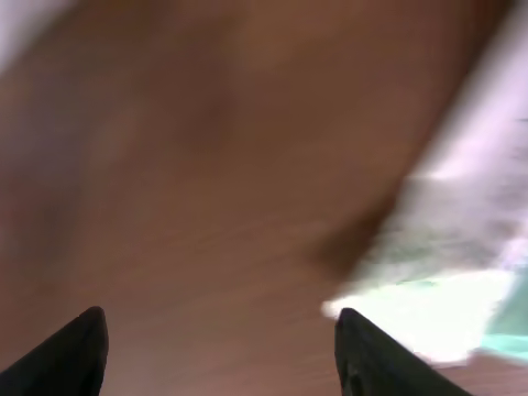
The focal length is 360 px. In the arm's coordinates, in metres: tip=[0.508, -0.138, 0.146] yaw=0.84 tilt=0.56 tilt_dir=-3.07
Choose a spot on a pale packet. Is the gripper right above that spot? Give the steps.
Pale packet: pixel (429, 264)
Where the gripper would land: (314, 241)
Error right in the image ≈ 0.065 m
Error up in the image ≈ -0.009 m
Image right, in the arm's axes = (cos(yaw), sin(yaw)) = (cos(0.84), sin(0.84)) = (0.667, 0.745)
Image up, in the arm's axes = (-sin(yaw), cos(yaw)) = (-0.745, 0.667)
Move = error right × image right + error up × image up = 0.065 × (0.667, 0.745) + (-0.009) × (-0.745, 0.667) = (0.050, 0.042) m
Target = tip + move = (0.508, -0.138) + (0.050, 0.042) = (0.558, -0.096) m
Distance to move = √(0.050² + 0.042²) = 0.065 m
Lined up (within 0.02 m)? 0.065 ≥ 0.02, so no
